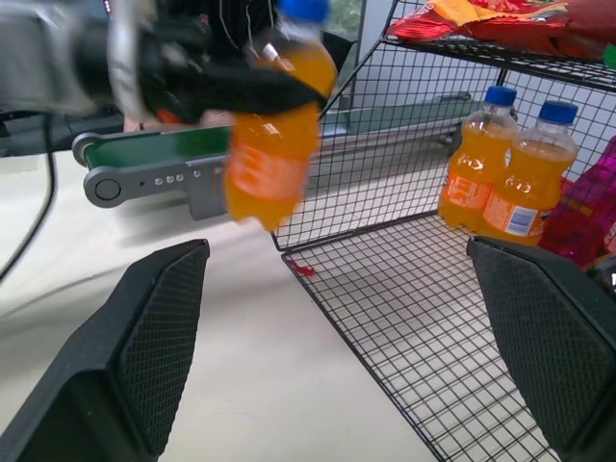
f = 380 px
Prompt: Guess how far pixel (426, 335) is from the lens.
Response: 13.0 inches.

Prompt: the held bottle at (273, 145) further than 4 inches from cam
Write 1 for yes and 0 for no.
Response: 1

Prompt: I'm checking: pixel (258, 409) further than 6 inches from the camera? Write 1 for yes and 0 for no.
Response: 1

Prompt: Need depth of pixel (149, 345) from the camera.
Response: 2.6 inches.

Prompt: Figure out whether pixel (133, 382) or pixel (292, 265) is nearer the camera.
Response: Pixel (133, 382).

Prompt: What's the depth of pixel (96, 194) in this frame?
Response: 14.6 inches.

